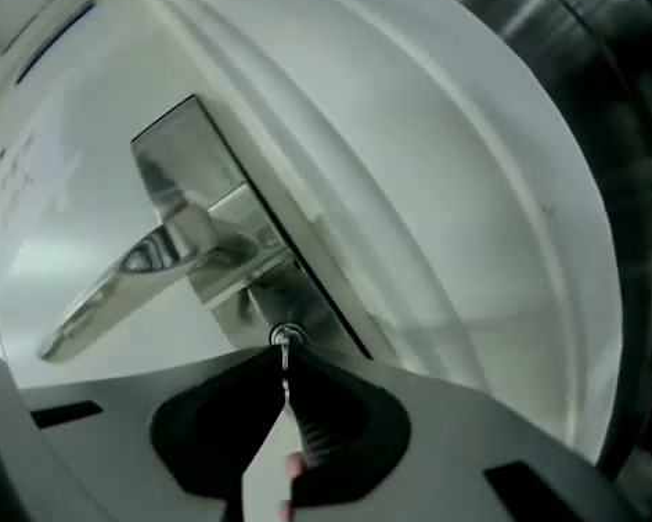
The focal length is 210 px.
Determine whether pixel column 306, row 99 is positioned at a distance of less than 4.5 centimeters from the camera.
no
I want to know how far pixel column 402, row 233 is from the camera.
10.3 centimeters
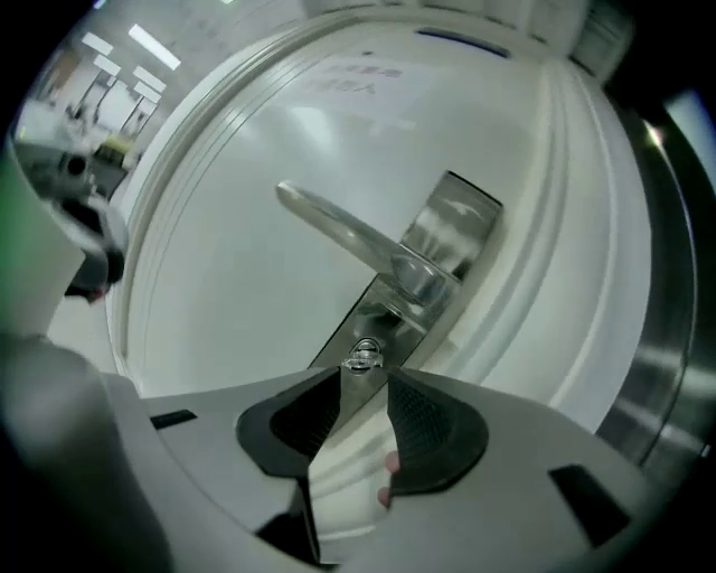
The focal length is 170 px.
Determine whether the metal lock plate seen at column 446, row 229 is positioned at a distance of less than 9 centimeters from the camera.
no
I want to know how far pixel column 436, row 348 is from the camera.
13.9 centimeters
